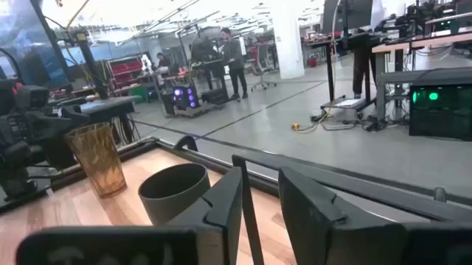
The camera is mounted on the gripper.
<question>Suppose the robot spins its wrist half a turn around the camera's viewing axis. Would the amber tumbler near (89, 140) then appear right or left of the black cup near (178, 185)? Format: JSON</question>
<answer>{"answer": "right"}</answer>
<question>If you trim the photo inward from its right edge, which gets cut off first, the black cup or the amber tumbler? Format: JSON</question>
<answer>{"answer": "the black cup"}</answer>
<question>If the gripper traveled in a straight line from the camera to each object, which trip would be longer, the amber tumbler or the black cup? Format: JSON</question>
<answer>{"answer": "the amber tumbler"}</answer>
